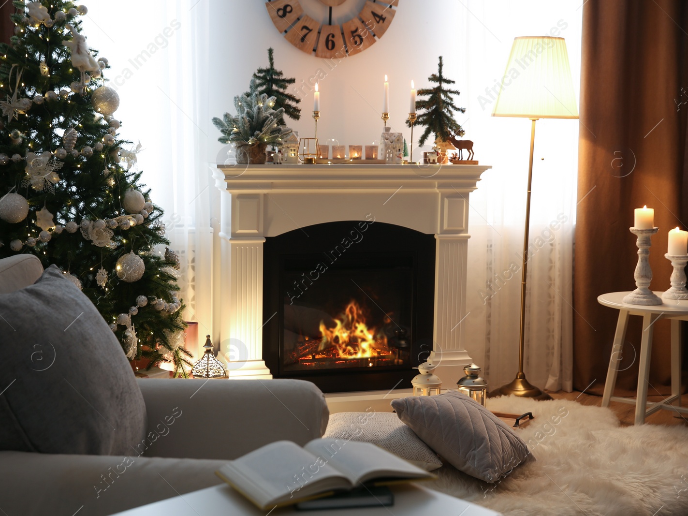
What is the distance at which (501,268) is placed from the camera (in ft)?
11.5

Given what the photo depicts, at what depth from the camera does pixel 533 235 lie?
139 inches

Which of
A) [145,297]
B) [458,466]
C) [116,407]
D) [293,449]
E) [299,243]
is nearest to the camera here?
[293,449]

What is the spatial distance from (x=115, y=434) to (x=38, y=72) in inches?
61.8

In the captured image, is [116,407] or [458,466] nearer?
[116,407]

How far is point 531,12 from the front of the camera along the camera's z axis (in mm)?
3419

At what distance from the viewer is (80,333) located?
1.30m

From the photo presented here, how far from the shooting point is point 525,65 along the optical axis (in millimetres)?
3027

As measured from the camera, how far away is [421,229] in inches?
123

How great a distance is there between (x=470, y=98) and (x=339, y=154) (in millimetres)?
840

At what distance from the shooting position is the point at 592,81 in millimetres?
3400

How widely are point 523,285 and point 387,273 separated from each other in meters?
0.66

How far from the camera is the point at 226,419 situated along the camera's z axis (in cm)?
155

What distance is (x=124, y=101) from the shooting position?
2961 mm

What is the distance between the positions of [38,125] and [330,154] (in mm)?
1400

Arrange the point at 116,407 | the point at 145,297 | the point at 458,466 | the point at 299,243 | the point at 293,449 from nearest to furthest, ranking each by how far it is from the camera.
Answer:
the point at 293,449
the point at 116,407
the point at 458,466
the point at 145,297
the point at 299,243

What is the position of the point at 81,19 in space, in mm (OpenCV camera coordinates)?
(-980, -889, 2469)

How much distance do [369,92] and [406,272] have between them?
929 mm

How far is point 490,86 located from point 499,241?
31.1 inches

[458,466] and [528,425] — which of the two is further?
[528,425]

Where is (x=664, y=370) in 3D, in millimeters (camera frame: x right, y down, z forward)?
(1700, 599, 3583)

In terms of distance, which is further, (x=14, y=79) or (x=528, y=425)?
(x=528, y=425)

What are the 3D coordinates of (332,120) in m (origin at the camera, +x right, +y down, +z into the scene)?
(-0.06, -0.68, 3.32)
